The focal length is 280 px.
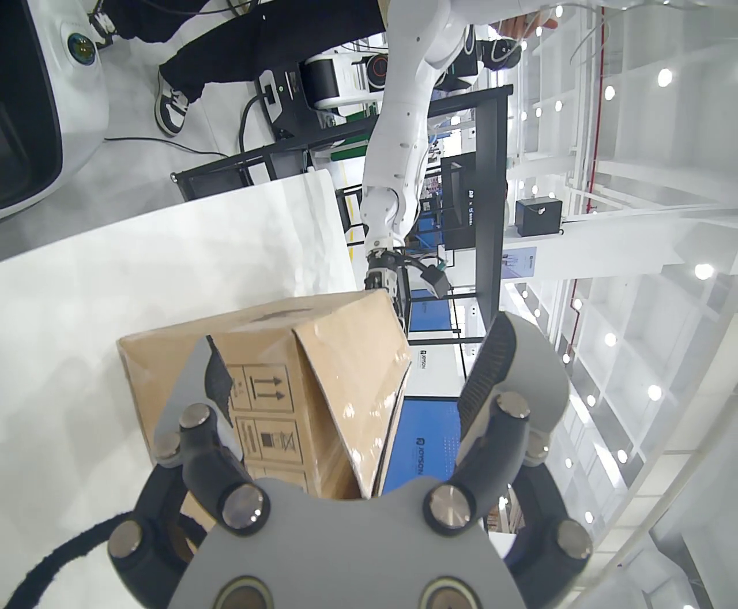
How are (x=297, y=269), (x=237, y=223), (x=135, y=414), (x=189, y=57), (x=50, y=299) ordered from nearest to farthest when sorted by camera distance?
(x=50, y=299), (x=135, y=414), (x=237, y=223), (x=297, y=269), (x=189, y=57)

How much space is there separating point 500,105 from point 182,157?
44.27 inches

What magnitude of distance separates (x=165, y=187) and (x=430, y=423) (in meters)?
2.887

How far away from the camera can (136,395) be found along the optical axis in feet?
0.775

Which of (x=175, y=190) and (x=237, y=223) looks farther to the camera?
(x=175, y=190)

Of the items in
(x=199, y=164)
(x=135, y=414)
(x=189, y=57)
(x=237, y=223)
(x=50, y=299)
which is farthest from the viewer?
(x=199, y=164)

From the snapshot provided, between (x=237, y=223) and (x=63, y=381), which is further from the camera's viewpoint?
(x=237, y=223)

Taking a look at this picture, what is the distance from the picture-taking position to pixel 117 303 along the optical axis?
22.9 cm

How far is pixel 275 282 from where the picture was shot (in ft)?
1.476

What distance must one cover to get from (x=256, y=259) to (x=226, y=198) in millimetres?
91

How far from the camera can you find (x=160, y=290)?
10.51 inches

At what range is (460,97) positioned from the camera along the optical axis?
675 mm

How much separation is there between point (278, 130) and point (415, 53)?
1495 millimetres

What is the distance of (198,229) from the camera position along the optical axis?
310 millimetres

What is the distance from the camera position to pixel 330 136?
77.5cm

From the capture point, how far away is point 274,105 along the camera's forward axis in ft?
5.076

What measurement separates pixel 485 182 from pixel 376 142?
0.530 metres

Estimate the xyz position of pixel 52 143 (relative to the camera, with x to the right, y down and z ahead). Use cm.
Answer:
(-46.0, -26.2, 39.2)

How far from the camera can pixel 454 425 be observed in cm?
278.5

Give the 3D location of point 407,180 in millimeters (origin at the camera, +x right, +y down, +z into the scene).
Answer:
(102, -241, 507)

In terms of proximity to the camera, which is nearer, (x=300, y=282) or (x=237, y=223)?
(x=237, y=223)

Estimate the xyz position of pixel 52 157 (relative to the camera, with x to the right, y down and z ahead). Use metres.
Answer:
(-0.466, -0.243, 0.400)

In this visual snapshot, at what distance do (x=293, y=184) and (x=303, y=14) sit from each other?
25.94 inches
